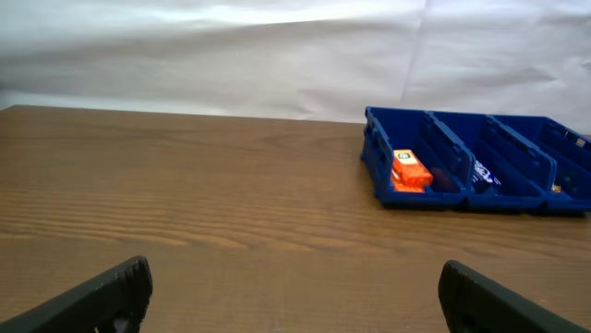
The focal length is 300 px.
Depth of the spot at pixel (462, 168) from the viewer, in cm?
36.5 cm
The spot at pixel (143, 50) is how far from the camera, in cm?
55.3 cm
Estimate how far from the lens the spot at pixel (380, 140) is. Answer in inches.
15.7 in
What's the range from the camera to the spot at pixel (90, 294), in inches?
2.9 in
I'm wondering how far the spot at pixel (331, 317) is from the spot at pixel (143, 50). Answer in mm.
549 mm
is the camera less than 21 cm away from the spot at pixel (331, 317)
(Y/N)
N
